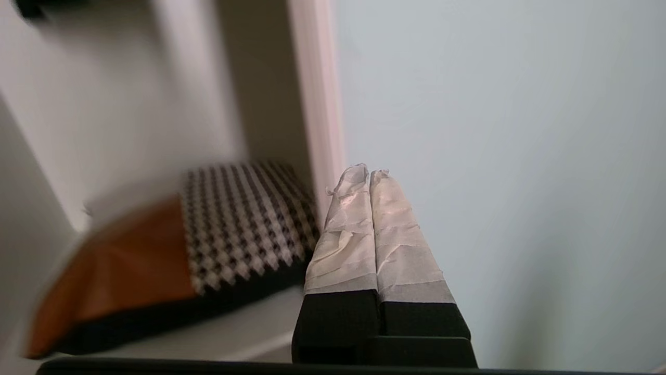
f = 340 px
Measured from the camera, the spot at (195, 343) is 437 millimeters away.
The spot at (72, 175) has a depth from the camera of 648 millimeters.
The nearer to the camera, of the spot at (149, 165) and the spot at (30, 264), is the spot at (30, 264).
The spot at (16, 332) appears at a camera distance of 449 millimeters.
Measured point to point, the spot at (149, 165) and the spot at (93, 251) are 308 millimeters apart.
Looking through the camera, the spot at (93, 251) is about 417 millimeters away.
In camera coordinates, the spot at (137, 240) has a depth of 434 millimeters.
